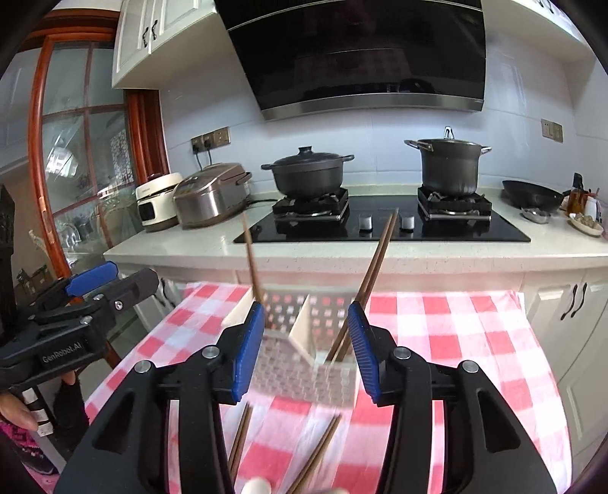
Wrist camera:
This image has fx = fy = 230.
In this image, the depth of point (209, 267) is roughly 59 centimeters.
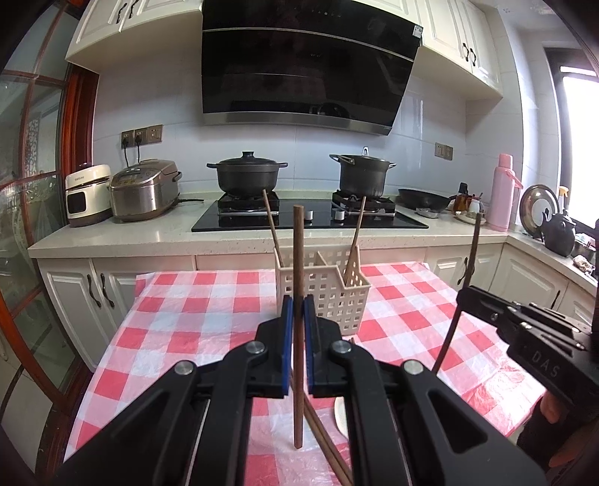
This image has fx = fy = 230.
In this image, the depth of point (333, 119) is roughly 95 centimeters.
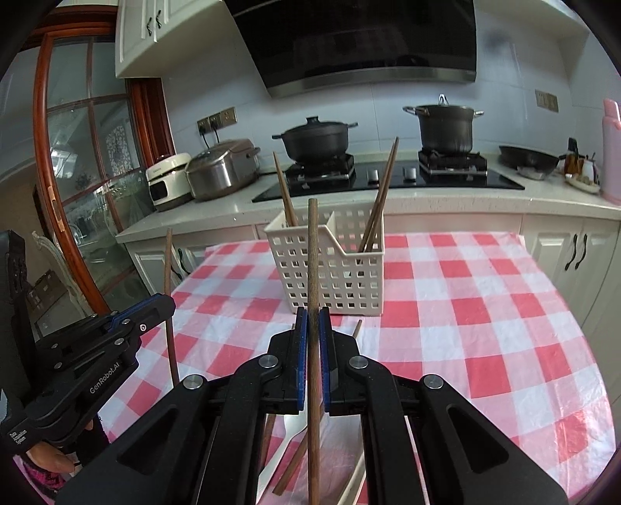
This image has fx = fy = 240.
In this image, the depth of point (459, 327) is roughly 27 centimeters.
